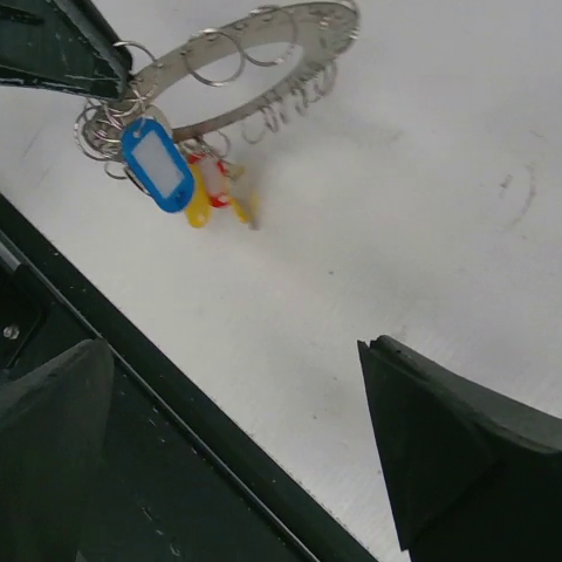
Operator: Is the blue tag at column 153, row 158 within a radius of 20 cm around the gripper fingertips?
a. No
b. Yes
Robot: b
